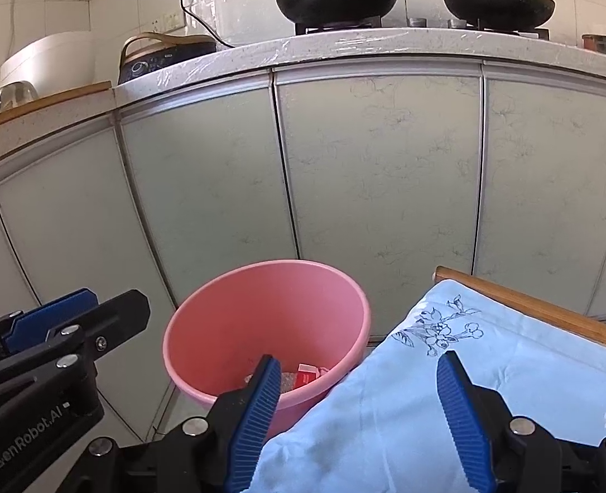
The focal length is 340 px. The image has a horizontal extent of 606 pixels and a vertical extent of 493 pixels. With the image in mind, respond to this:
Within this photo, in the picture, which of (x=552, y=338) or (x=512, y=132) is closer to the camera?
(x=552, y=338)

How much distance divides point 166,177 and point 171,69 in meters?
0.241

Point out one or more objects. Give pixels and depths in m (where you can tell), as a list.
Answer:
- pale blue floral cloth [553,406]: 0.199 m
- wooden-edged table [603,330]: 0.237 m
- cabinet doors [385,166]: 0.646 m
- red carton [308,375]

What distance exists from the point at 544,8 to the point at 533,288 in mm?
741

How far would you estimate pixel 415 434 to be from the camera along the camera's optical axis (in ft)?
0.710

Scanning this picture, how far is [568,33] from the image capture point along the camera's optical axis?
2.583 feet

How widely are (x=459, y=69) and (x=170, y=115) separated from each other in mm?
578

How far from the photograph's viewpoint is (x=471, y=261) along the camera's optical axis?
0.715m

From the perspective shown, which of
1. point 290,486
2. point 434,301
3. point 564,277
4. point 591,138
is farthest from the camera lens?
point 564,277

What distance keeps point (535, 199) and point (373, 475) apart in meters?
0.672

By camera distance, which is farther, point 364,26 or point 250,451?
point 364,26

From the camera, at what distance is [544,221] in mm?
632

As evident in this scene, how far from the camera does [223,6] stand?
0.995m

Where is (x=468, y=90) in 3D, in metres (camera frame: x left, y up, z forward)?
(-0.296, 0.301, 0.542)

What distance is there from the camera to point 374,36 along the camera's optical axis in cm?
51.6

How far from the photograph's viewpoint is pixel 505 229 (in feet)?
2.169

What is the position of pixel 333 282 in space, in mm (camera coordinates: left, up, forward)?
(-36, -42, 405)

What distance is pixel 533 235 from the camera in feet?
2.145
